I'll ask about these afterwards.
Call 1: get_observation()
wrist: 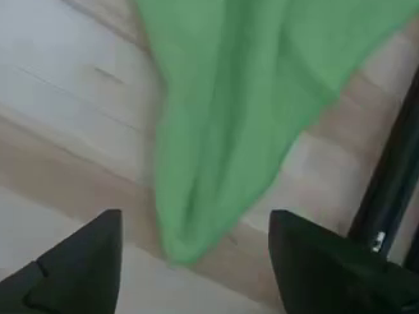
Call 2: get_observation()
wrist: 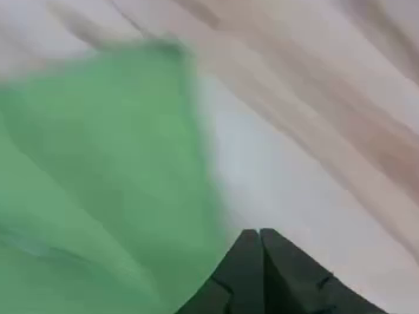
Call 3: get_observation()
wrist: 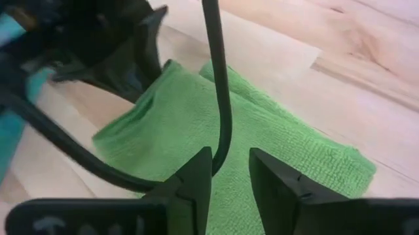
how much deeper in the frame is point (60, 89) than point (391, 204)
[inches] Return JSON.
{"result_in": 8.2}
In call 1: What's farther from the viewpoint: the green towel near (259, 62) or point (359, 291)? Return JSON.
{"result": "green towel near (259, 62)"}
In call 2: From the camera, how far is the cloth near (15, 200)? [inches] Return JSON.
{"result_in": 6.6}
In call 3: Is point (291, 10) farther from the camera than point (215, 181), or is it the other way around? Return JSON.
{"result": "point (291, 10)"}
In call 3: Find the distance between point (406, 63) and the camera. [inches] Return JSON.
{"result_in": 6.9}
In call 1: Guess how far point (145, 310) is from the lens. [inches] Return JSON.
{"result_in": 10.6}
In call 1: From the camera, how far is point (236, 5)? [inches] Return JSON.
{"result_in": 10.8}
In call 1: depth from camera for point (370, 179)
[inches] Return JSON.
{"result_in": 13.1}
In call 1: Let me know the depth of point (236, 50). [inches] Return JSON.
{"result_in": 10.8}
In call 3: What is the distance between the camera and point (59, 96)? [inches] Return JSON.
{"result_in": 9.4}
